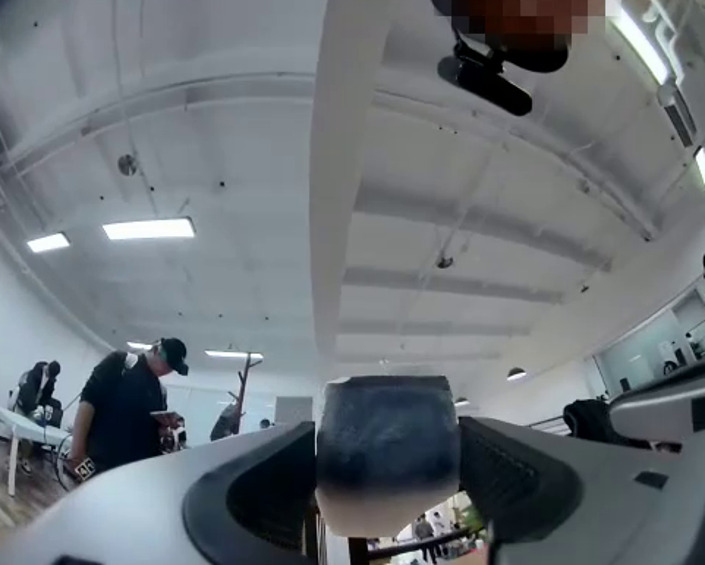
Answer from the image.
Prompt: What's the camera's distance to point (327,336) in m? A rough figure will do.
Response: 2.2

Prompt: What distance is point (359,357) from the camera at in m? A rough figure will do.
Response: 6.3

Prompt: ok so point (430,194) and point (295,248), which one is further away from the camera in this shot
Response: point (295,248)

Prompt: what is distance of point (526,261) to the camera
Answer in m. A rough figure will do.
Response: 3.5

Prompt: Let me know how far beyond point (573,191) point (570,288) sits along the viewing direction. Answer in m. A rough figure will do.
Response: 1.8

